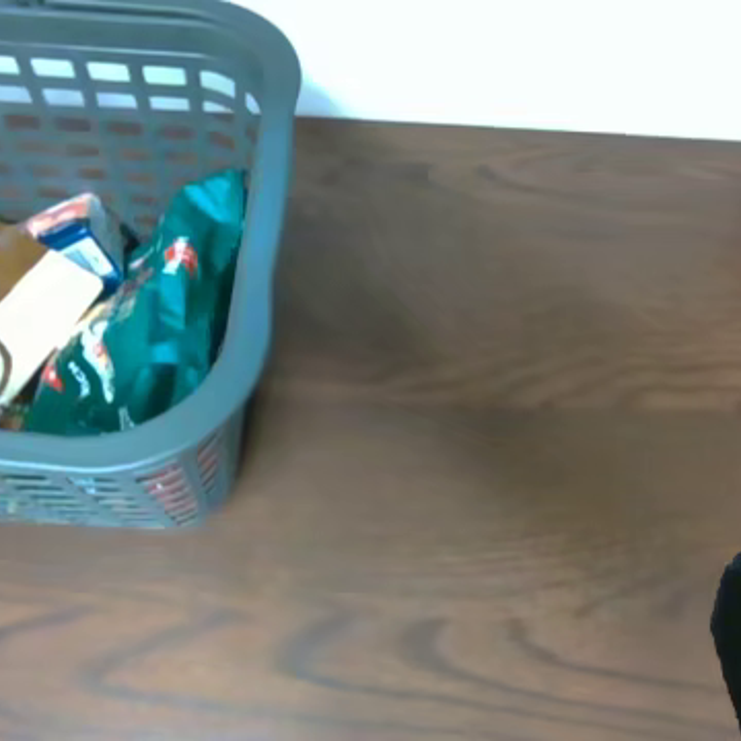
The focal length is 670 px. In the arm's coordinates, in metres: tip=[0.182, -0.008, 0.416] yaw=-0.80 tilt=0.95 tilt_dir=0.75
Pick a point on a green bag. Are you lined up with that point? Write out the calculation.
Green bag: pixel (130, 363)
Spot straight below the gripper: (333, 721)
Offset right in the picture ≈ -0.124 m
Offset up in the picture ≈ 0.176 m
Picture right, in the arm's axes = (cos(yaw), sin(yaw)) = (cos(-0.80), sin(-0.80)) = (0.697, -0.717)
Picture up, in the arm's axes = (-sin(yaw), cos(yaw)) = (0.717, 0.697)
Move = offset right × picture right + offset up × picture up = -0.124 × (0.697, -0.717) + 0.176 × (0.717, 0.697) = (0.040, 0.212) m
New position = tip + move = (0.182, -0.008) + (0.040, 0.212) = (0.222, 0.204) m
Length of the move = √(0.040² + 0.212²) = 0.216 m
Lined up (within 0.02 m)? 0.216 ≥ 0.02, so no
